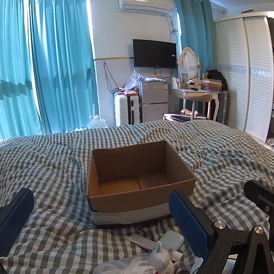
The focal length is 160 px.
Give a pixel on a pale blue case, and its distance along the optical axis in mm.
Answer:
(171, 239), 287 mm

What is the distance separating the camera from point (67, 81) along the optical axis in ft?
7.16

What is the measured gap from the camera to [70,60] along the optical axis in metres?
2.08

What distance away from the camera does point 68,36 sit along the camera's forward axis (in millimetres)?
1941

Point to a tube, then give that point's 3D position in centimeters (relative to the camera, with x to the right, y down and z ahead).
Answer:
(147, 243), at (3.1, 20.3, 26.9)

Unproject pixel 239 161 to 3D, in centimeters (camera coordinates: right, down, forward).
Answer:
(34.1, 7.1, 45.2)

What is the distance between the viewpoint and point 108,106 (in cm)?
243.9

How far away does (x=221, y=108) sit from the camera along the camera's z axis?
2.57 m

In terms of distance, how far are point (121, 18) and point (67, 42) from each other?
902 millimetres

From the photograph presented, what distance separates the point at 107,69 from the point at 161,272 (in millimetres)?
2421

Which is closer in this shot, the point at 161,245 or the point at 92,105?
the point at 161,245

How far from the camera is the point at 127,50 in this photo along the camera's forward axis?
7.251 ft

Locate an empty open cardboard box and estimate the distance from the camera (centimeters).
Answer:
[134,174], 48.7 centimeters

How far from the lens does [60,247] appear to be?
0.20 meters

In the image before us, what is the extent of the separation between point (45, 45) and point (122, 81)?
4.283 feet

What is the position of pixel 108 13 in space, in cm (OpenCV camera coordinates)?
(-30.7, -186.8, 192.7)

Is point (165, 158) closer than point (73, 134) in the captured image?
Yes

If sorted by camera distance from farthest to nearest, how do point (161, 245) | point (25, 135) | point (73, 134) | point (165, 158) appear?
point (25, 135), point (73, 134), point (165, 158), point (161, 245)

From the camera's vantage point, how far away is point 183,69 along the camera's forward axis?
2468mm

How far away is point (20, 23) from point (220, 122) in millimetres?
3401
